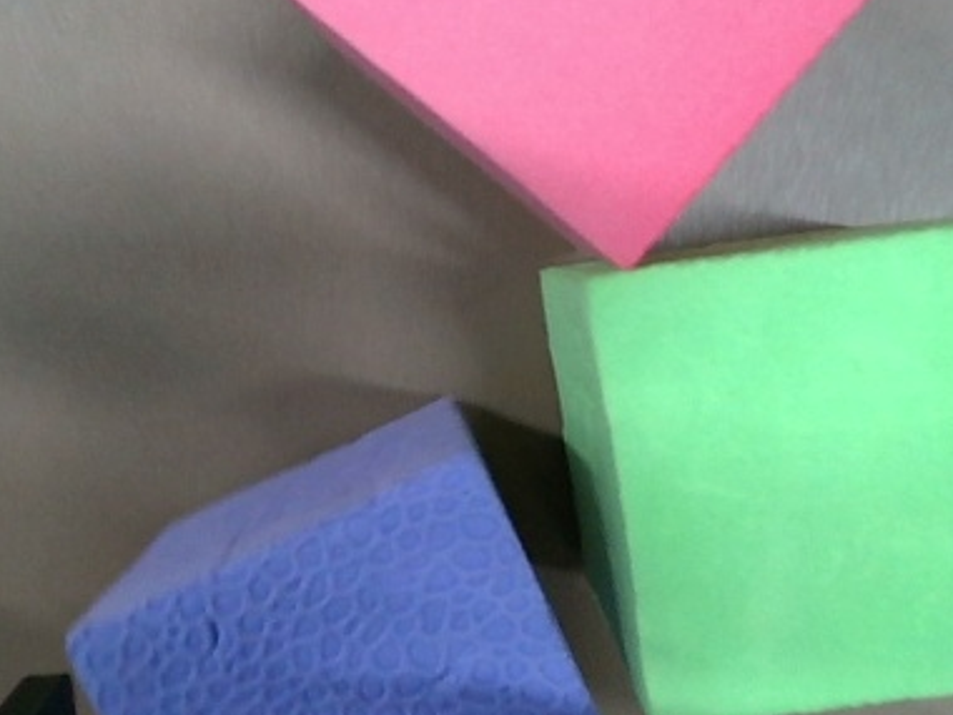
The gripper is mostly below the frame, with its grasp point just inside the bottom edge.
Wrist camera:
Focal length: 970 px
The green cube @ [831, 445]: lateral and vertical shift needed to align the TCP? 5.7 centimeters right / 5.3 centimeters up.
